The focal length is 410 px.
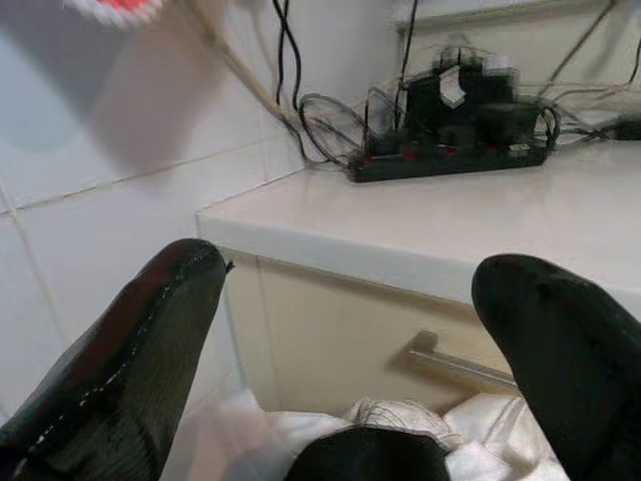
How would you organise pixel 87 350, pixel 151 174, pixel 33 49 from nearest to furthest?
pixel 87 350
pixel 33 49
pixel 151 174

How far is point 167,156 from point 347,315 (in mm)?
236

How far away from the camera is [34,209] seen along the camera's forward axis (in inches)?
12.32

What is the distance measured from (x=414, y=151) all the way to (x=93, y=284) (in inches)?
15.71

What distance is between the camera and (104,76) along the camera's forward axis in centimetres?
34.0

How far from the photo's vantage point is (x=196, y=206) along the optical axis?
44.7 centimetres

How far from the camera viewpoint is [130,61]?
35.7 centimetres

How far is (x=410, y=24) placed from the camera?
0.74m

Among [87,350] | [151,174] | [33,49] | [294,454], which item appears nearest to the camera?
[87,350]

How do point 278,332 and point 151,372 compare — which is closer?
point 151,372

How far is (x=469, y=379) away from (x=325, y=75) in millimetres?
448

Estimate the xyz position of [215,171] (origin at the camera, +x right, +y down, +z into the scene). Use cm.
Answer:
(-11.5, -7.1, 46.2)

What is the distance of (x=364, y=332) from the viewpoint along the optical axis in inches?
14.34

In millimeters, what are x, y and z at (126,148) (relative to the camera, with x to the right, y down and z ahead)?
(-173, -78, 368)

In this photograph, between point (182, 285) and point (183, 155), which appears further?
point (183, 155)

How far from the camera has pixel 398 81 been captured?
0.71 m

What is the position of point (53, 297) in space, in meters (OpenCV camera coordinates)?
(-0.216, 0.052, 0.332)

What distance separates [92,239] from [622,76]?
735 millimetres

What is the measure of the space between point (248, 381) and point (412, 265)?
0.933ft

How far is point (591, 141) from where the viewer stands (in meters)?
0.60

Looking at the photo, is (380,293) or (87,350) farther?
(380,293)

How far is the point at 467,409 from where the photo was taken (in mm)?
290

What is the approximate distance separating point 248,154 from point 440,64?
0.37 meters
